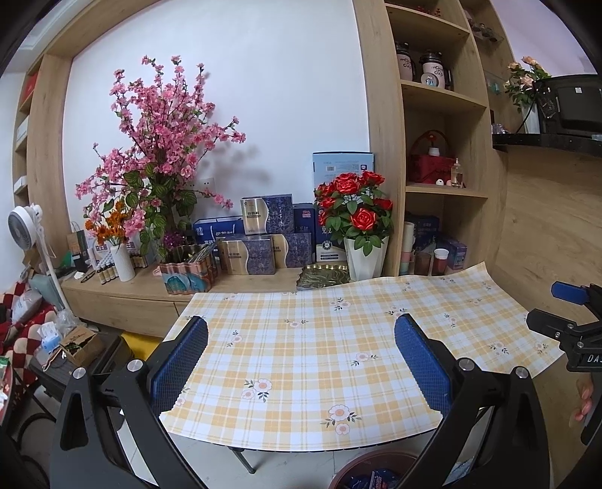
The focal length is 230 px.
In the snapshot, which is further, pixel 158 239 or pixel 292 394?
pixel 158 239

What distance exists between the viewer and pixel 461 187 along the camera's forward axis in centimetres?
78.1

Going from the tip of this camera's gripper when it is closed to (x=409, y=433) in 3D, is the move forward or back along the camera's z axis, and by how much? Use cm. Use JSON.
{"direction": "forward", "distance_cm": 15.6}

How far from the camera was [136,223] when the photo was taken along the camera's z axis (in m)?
0.655

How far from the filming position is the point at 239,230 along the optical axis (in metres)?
1.050

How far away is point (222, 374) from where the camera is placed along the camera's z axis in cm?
46.0

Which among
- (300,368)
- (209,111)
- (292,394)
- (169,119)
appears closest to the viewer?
(292,394)

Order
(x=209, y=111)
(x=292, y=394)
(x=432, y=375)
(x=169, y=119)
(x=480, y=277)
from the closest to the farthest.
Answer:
(x=432, y=375) → (x=292, y=394) → (x=480, y=277) → (x=169, y=119) → (x=209, y=111)

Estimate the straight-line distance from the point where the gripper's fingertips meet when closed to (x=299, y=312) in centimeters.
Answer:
58.2

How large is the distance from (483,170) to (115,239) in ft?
5.719

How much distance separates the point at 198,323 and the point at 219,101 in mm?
1184

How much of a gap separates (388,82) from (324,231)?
0.695 metres

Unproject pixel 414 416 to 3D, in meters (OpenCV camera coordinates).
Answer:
(0.222, 0.322, 0.320)

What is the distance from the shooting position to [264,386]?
432 millimetres

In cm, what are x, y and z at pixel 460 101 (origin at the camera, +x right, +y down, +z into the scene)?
(61.8, -57.1, 58.7)

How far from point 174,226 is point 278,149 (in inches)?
25.19

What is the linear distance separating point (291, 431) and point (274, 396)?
9.2 centimetres

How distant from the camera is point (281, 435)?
320 millimetres

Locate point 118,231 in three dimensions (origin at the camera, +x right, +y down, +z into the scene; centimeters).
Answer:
(-90.6, -9.1, 89.9)

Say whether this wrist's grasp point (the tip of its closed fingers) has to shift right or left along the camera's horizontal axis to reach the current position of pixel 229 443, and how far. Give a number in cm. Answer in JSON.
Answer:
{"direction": "left", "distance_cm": 12.5}

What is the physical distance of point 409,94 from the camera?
663 millimetres

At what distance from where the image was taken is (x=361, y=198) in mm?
697

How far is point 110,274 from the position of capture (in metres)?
0.979

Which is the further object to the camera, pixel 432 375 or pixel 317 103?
pixel 317 103

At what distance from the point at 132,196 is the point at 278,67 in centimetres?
91.3

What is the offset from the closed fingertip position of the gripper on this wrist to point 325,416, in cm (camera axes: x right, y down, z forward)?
(5.0, 28.2, 22.6)

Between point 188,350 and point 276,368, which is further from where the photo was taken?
point 276,368
